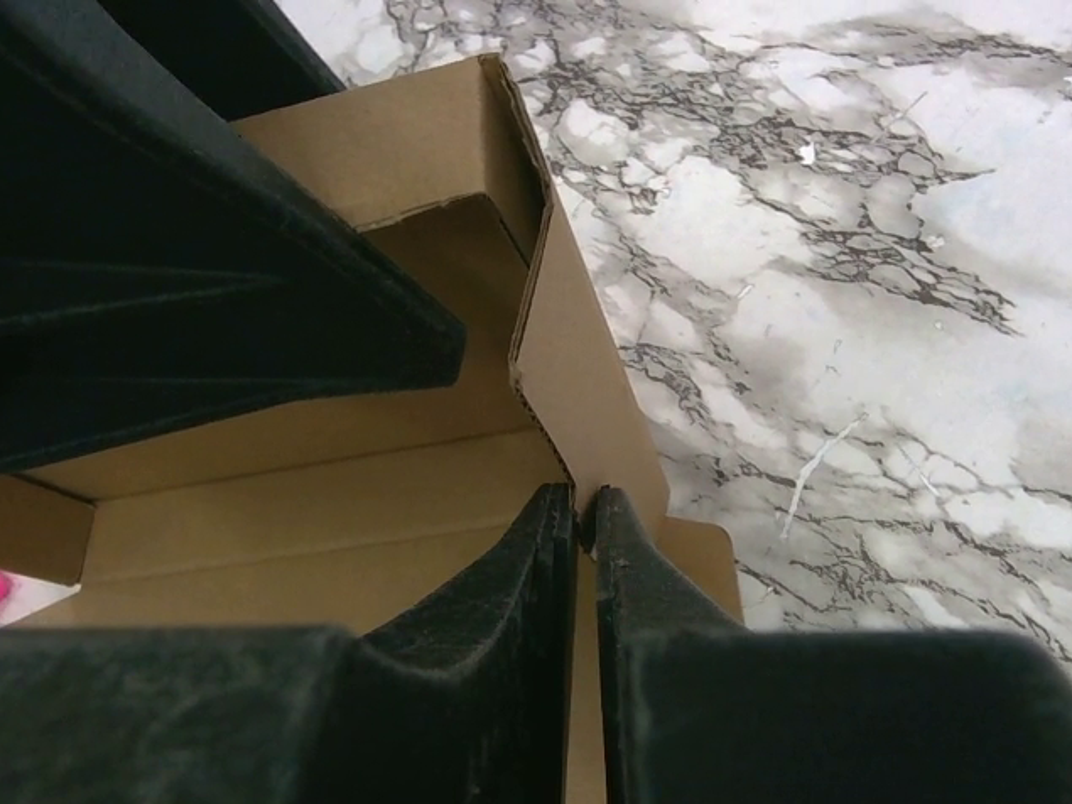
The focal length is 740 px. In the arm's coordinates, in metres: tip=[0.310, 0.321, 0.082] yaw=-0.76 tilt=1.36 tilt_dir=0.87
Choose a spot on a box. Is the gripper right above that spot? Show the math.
Box: pixel (296, 514)
Spot straight below the gripper: (586, 502)
Error right in the picture ≈ -0.106 m
Error up in the picture ≈ 0.022 m
Picture right, in the arm's axes = (cos(yaw), sin(yaw)) = (cos(-0.76), sin(-0.76)) = (0.725, -0.689)
Picture up, in the arm's axes = (-sin(yaw), cos(yaw)) = (0.689, 0.725)
Move = error right × picture right + error up × picture up = -0.106 × (0.725, -0.689) + 0.022 × (0.689, 0.725) = (-0.062, 0.089) m
Target = tip + move = (0.310, 0.321) + (-0.062, 0.089) = (0.248, 0.410) m
Distance to move = √((-0.062)² + 0.089²) = 0.108 m
Lined up (within 0.02 m)? 0.108 ≥ 0.02, so no
